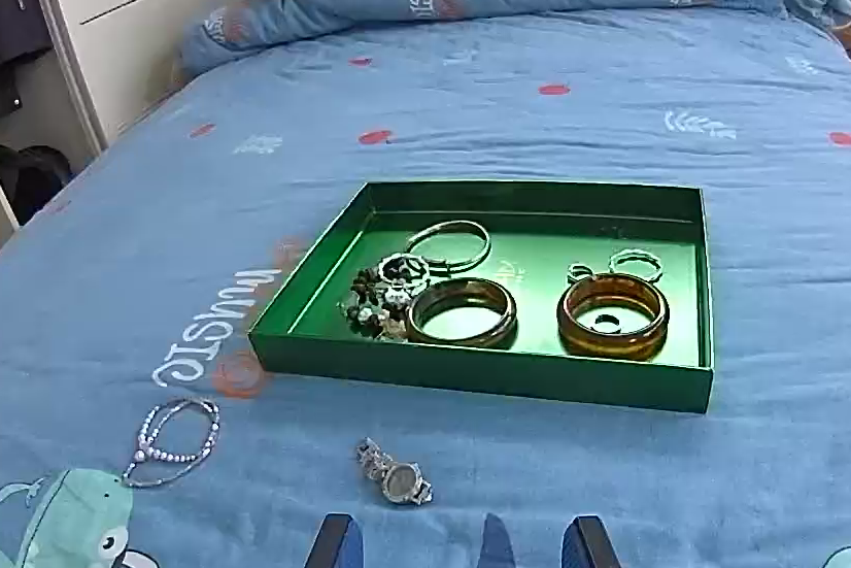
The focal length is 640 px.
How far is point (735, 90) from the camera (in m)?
0.752
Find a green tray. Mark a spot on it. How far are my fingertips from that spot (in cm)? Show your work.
Where the fingertips would meet: at (468, 540), depth ≈ 12.9 cm
Green tray: at (547, 227), depth ≈ 52.1 cm
Ahead = object depth - fingertip depth = 52.1 - 12.9 = 39.2 cm
Right of the fingertips ≈ 7.0 cm
Down from the fingertips ≈ -15.2 cm
Straight-line distance = √(ahead² + right² + down²) = √(39.2² + 7.0² + (-15.2)²) = 42.6 cm
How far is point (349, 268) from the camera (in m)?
0.517
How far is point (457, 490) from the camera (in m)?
0.337
